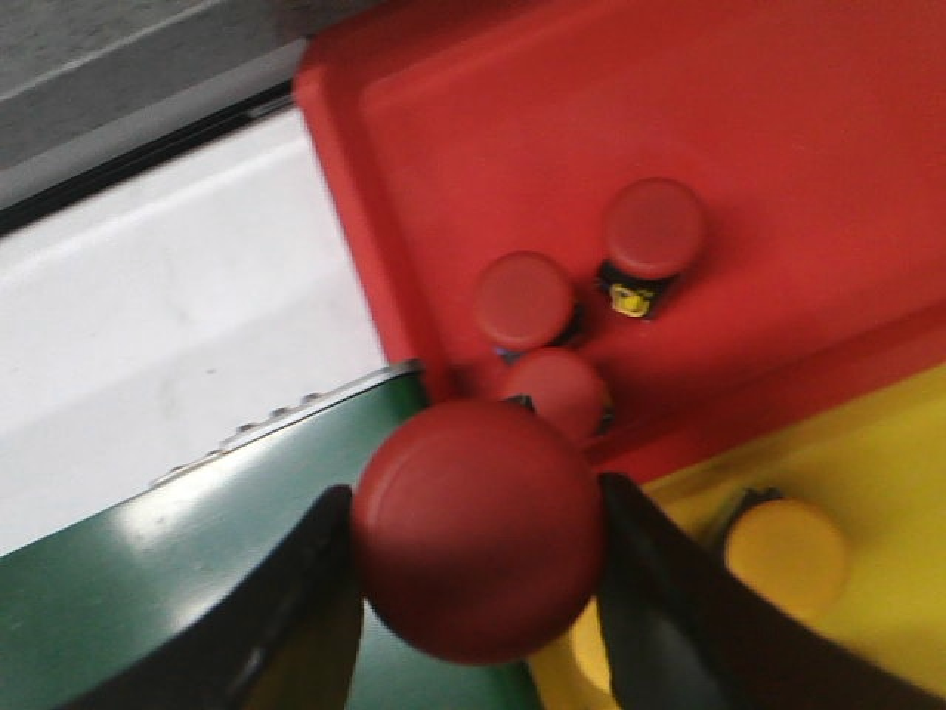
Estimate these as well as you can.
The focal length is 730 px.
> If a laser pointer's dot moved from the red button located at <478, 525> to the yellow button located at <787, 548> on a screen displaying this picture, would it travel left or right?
right
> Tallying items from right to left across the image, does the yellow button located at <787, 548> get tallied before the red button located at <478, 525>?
yes
